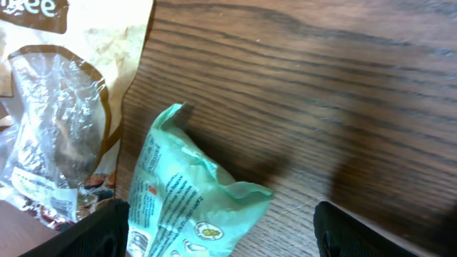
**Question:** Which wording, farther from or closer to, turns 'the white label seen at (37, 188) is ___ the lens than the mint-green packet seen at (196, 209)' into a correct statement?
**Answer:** farther from

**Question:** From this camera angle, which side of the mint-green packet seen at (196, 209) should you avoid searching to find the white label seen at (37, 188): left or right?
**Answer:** right

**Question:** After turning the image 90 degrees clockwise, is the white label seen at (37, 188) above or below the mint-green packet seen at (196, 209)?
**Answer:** above

